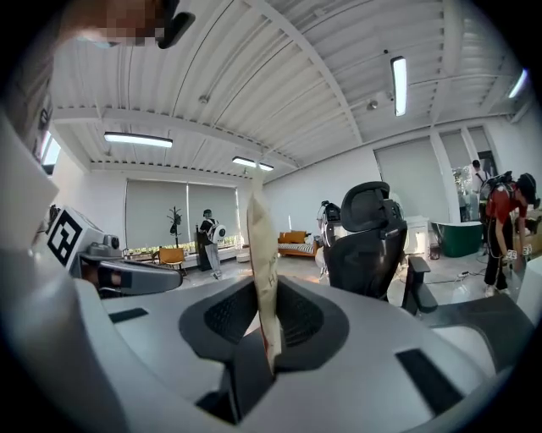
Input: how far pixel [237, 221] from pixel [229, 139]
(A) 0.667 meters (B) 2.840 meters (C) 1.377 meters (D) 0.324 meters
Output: B
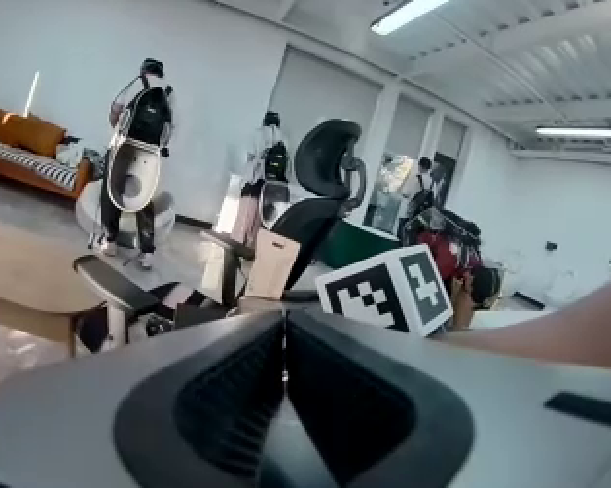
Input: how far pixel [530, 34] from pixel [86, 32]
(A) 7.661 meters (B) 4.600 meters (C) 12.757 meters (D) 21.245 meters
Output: B
